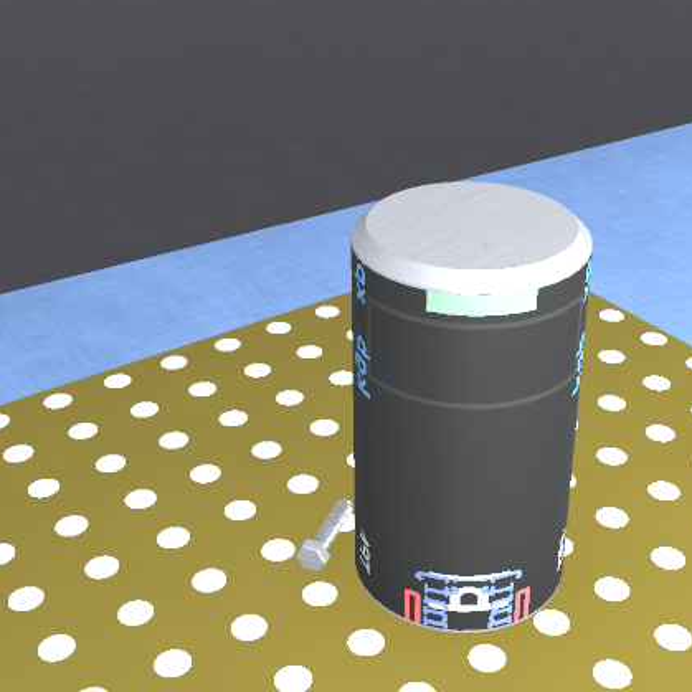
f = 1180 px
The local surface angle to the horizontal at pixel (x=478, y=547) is 90 degrees.
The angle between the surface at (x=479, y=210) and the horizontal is 0 degrees.
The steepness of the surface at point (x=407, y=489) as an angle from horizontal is 90 degrees.
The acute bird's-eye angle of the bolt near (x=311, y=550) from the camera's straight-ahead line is 23 degrees.
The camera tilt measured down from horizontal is 30 degrees.
